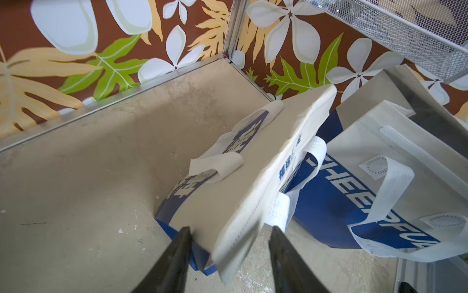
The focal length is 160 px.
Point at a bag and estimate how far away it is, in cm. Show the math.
Location: (384, 199)
Edge pixels: (379, 73), (379, 256)
Size in the image = 256 - 73 = 183 px
Real size ≈ 23.5 cm
Depth = focal length · real size / size in the image = 160 · 23.5 / 183 = 20.5 cm
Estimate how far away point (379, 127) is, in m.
0.18
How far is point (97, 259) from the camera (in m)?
0.25
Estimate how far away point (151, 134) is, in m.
0.37
